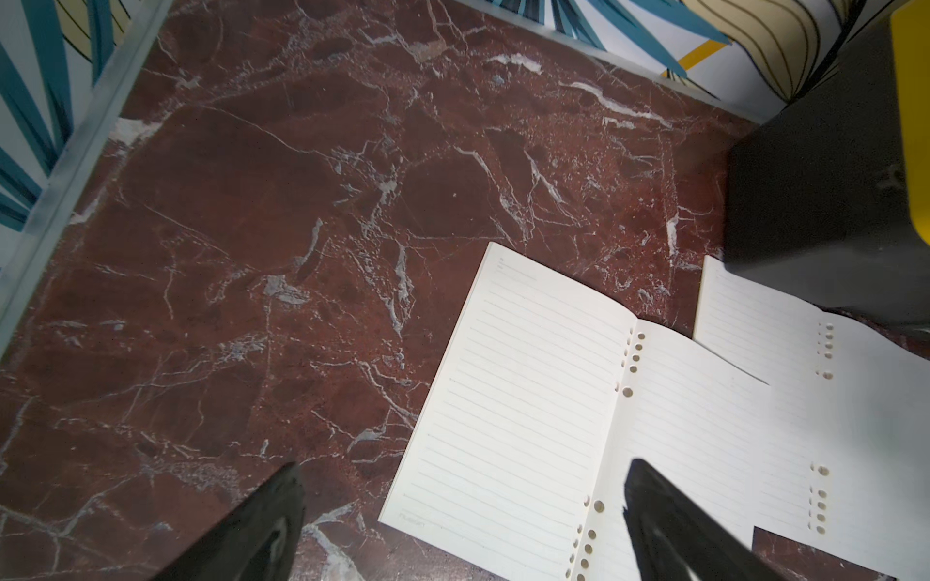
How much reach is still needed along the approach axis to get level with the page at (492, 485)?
3.6 inches or so.
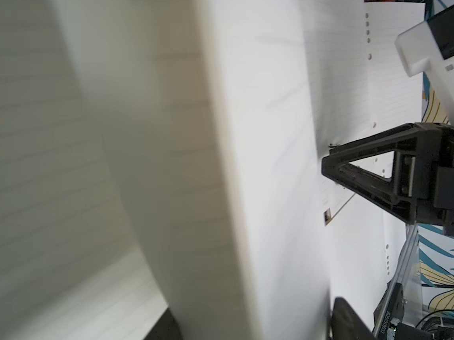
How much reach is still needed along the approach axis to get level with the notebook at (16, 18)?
1.5 inches or so.
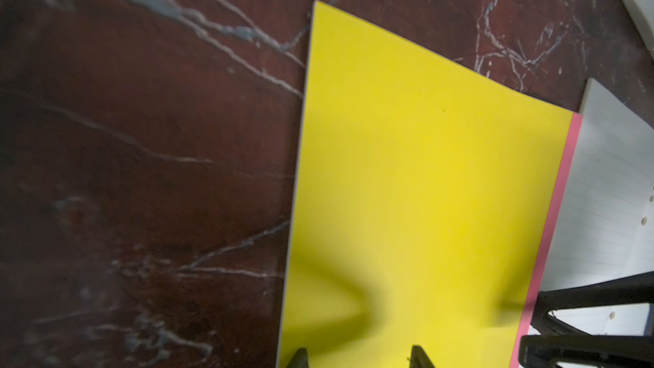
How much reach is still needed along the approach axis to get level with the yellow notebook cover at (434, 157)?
1.8 inches or so.
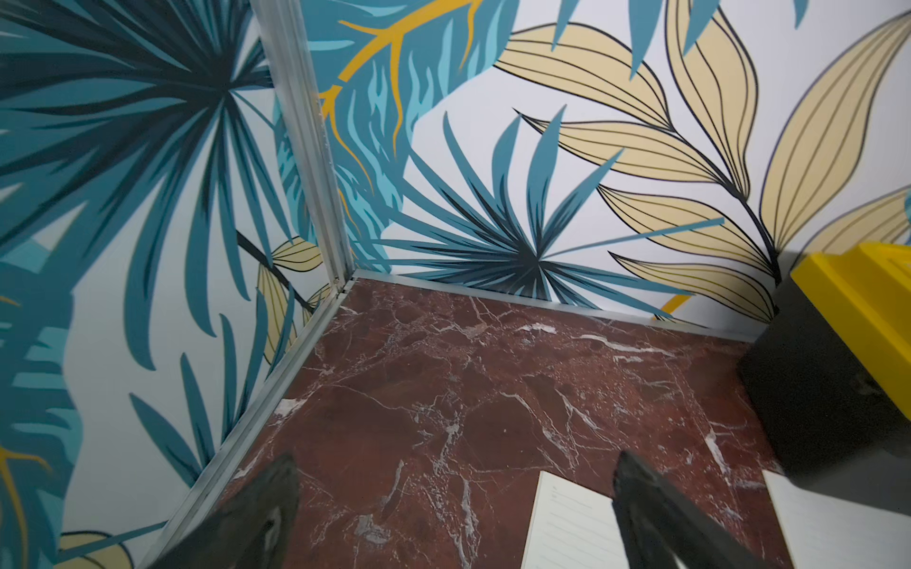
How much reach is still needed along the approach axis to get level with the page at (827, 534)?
3.7 inches or so.
